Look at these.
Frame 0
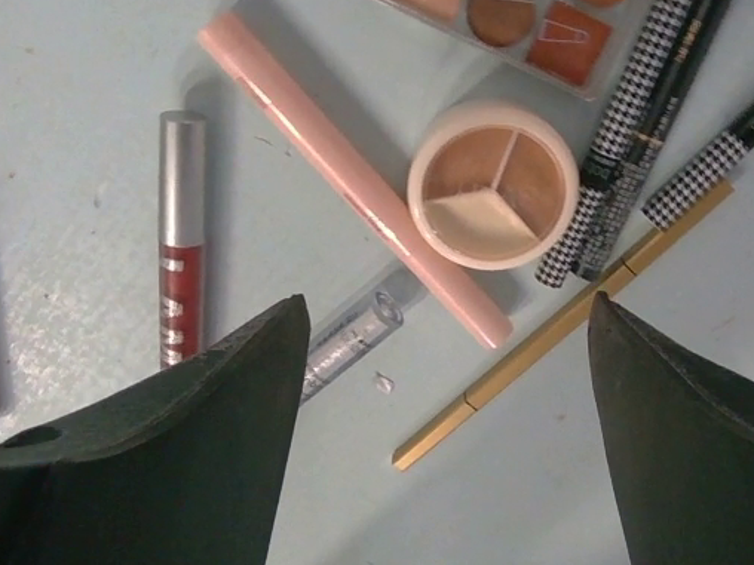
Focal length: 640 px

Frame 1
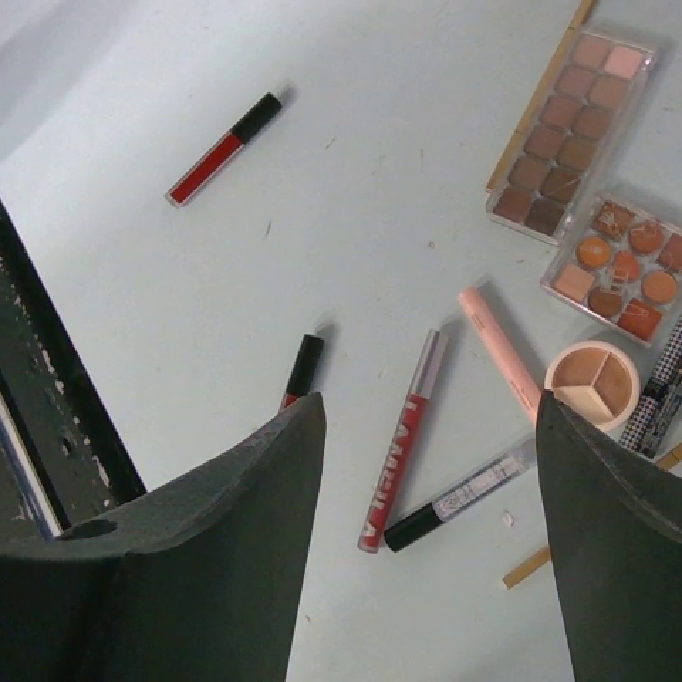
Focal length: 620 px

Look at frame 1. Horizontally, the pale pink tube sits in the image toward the right.
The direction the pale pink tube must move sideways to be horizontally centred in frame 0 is right.
